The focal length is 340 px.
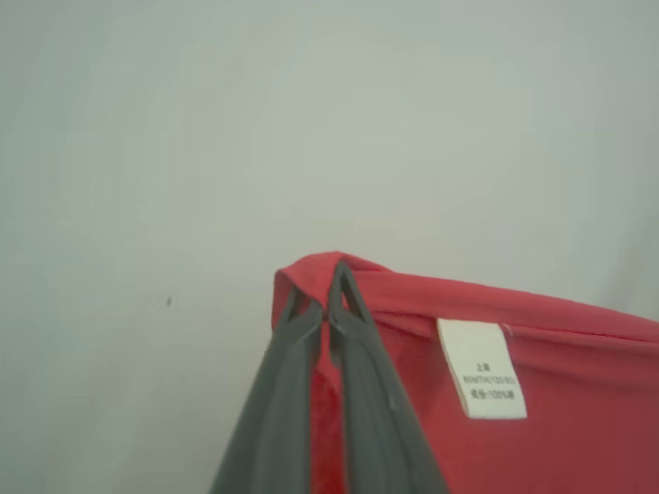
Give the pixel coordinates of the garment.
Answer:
(591,426)

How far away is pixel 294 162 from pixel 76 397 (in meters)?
0.286

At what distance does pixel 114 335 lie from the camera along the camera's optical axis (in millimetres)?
273

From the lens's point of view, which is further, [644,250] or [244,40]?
[644,250]

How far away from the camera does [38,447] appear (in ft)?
0.855

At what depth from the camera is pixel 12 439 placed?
0.251 meters

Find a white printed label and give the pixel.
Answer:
(481, 368)

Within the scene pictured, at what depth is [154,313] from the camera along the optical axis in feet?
0.931

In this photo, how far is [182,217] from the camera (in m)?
0.279

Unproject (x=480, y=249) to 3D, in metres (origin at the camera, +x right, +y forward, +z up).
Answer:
(0.193, 0.433, -0.003)

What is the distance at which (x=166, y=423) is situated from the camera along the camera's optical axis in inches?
12.05

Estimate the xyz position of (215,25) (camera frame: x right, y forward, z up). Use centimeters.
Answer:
(-11.5, 33.4, 22.5)

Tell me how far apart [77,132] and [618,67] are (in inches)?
28.41

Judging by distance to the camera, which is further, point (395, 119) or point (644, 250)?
point (644, 250)

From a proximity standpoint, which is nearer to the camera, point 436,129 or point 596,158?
point 436,129

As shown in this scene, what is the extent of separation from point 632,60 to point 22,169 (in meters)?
0.801

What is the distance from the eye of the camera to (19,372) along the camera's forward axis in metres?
0.246

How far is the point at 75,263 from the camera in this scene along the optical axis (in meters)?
0.252

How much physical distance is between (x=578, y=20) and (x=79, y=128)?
25.36 inches
